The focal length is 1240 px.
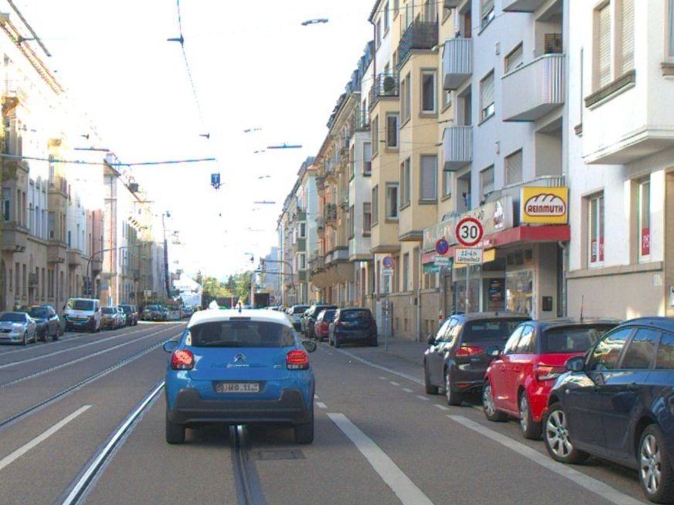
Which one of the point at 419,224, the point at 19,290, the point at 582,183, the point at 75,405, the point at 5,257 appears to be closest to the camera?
the point at 75,405

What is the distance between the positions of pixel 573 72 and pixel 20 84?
158 ft

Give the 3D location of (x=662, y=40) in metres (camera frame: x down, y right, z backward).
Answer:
(-3.38, 5.45, -21.30)

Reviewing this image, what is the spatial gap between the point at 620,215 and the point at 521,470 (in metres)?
14.3

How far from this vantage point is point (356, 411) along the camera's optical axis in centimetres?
1848

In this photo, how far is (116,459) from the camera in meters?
12.4

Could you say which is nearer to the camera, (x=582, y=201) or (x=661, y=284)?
(x=661, y=284)

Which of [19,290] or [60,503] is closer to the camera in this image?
[60,503]

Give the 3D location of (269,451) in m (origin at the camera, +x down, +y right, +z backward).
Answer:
(2.04, -0.73, -13.25)

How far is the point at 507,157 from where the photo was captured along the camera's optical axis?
36.3m

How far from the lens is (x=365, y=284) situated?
76694mm

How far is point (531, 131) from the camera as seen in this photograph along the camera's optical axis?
109ft

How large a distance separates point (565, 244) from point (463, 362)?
966cm

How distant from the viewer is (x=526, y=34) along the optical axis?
111 ft

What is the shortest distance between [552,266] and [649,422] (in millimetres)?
21533

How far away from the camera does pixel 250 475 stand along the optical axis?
38.0 ft

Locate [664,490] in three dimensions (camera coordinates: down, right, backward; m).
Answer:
(1.86, 2.69, -10.31)

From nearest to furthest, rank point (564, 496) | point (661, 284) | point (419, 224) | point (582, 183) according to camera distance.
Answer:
point (564, 496) < point (661, 284) < point (582, 183) < point (419, 224)

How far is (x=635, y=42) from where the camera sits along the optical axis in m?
21.9

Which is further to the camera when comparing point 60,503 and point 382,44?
point 382,44

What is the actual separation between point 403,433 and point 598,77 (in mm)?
11408

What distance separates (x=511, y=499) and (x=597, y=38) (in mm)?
15891

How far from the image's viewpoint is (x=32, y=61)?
73.0m
